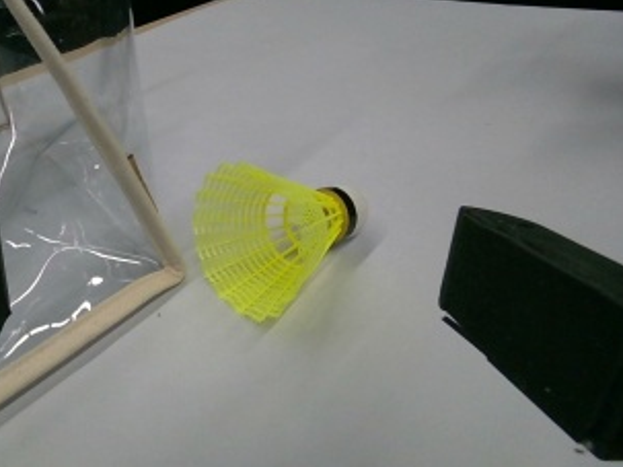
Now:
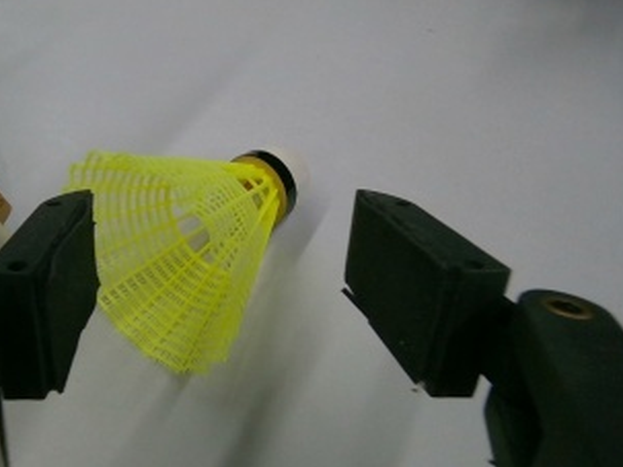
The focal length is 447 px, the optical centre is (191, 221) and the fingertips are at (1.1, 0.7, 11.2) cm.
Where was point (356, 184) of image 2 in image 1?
[408, 225]
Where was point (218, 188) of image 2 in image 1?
[306, 210]
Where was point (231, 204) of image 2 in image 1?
[314, 224]
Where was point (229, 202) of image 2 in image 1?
[313, 223]
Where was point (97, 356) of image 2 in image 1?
[203, 312]
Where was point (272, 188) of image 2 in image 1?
[340, 218]
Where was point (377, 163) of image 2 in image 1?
[427, 212]
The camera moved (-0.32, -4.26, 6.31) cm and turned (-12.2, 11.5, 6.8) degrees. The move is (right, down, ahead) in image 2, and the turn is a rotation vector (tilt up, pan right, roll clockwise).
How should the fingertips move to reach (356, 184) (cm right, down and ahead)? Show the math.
In image 1: (408, 225)
Lens distortion: small
Without the rotation = (408, 225) rotated by (12.2, -11.5, -6.8) degrees = (303, 112)
Disparity in y = 112 - 184 = -72 px
Pixels from centre = 112 - 221 = -109 px
Depth = (focal length × move down - pixels from centre × move ahead) / disparity = (447 × (-4.26) - (-109) × 6.31) / (-72) = (-1904.22 - (-687.79)) / (-72) = -1216.43 / (-72) = 16.9 cm
Right of the camera = (x - centre x) × depth / focal length = (356 - 191) × 16.9 / 447 = 6.2 cm
Down from the camera = (y - centre y) × depth / focal length = (184 - 221) × 16.9 / 447 = -1.4 cm
From the fingertips = (right, down, depth) - fingertips = (6.2, -1.4, 16.9) - (1.1, 0.7, 11.2) = (5.1, -2.1, 5.7) cm
Would closing now pinch that exact spot? no
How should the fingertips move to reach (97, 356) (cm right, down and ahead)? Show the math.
In image 1: (203, 312)
Lens distortion: small
Without the rotation = (203, 312) rotated by (12.2, -11.5, -6.8) degrees = (118, 219)
Disparity in y = 219 - 356 = -137 px
Pixels from centre = 219 - 221 = -2 px
Depth = (focal length × move down - pixels from centre × move ahead) / disparity = (447 × (-4.26) - (-2) × 6.31) / (-137) = (-1904.22 - (-12.62)) / (-137) = -1891.6 / (-137) = 13.8 cm
Right of the camera = (x - centre x) × depth / focal length = (97 - 191) × 13.8 / 447 = -2.9 cm
Down from the camera = (y - centre y) × depth / focal length = (356 - 221) × 13.8 / 447 = 4.2 cm
From the fingertips = (right, down, depth) - fingertips = (-2.9, 4.2, 13.8) - (1.1, 0.7, 11.2) = (-4.0, 3.5, 2.6) cm
Would closing now pinch that exact spot? no
